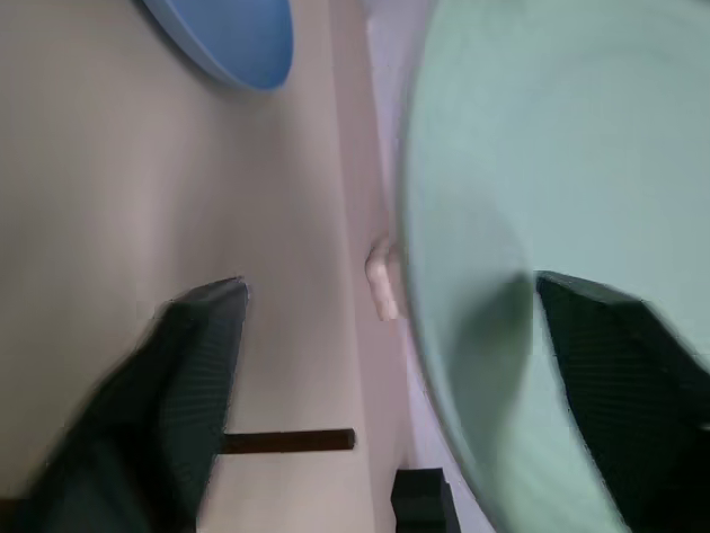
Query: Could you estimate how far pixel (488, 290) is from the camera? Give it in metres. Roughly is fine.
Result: Roughly 0.10 metres.
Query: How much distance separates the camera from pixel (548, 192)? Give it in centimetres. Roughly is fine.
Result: The camera is 12 centimetres from pixel (548, 192).
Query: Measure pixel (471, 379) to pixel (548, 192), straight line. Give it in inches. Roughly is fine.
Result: 2 inches or so.
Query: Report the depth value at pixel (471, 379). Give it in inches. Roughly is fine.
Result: 4 inches.
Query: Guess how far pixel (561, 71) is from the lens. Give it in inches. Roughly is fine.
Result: Looks like 5 inches.
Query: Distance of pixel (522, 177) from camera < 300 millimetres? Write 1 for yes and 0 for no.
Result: 1
